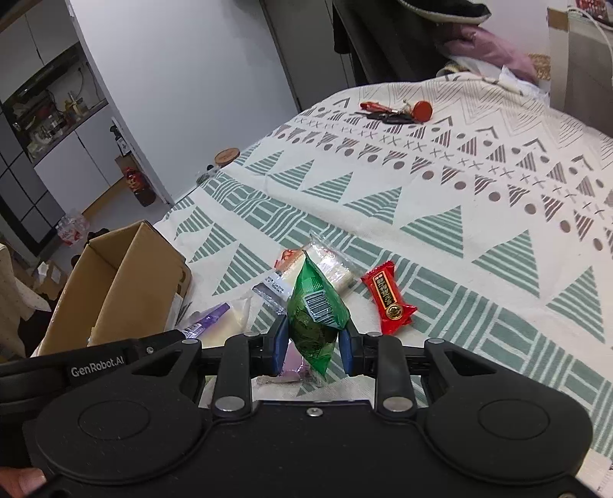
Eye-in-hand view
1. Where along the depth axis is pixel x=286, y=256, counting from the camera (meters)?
about 0.286 m
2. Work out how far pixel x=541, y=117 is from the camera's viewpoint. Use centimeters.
about 33.5 cm
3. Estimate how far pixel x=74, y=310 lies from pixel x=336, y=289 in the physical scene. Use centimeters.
about 34.3 cm
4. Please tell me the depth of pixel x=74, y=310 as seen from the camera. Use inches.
about 10.8 in
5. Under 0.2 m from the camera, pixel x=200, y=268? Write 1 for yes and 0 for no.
0
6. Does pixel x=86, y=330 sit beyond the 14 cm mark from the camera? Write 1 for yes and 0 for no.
1
